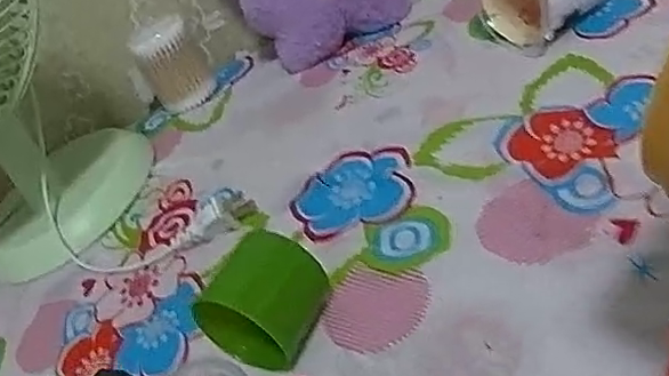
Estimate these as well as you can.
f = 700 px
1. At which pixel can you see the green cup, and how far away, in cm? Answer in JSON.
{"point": [266, 298], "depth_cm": 29.6}
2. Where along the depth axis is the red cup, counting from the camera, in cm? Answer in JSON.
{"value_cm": null}
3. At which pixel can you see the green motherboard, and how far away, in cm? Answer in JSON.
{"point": null, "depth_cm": null}
